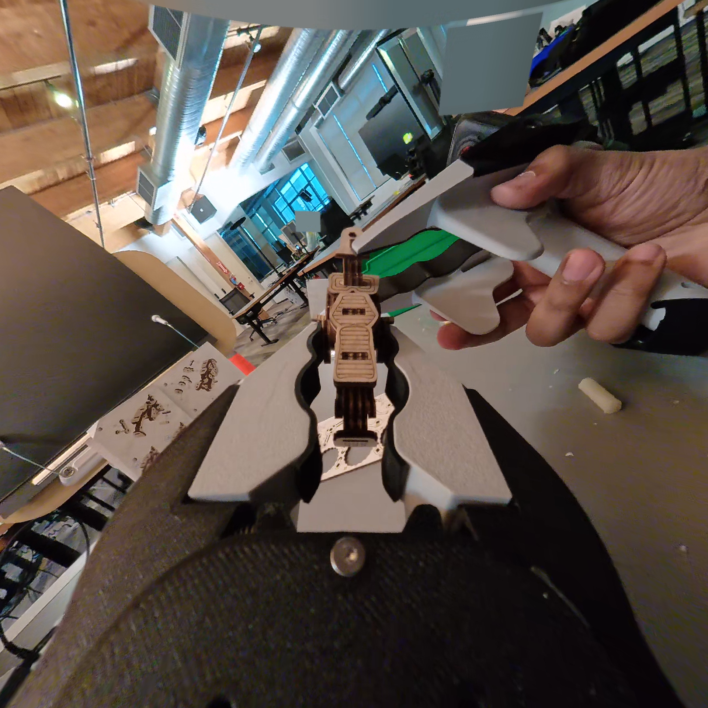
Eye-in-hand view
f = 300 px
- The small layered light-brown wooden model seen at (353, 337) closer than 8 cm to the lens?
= No
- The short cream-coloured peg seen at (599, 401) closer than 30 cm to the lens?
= Yes
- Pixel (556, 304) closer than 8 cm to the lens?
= No
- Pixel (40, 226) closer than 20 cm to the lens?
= No
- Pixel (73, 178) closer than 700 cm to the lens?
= Yes
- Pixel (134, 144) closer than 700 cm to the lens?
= Yes
